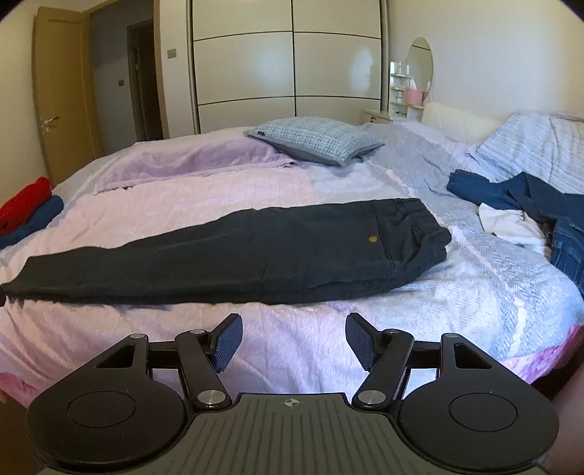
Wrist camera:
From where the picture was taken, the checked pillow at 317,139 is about 0.83 m away.
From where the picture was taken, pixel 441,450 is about 0.04 m away.
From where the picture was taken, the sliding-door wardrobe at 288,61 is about 1.78 m away.
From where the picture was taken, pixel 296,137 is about 0.86 m away.
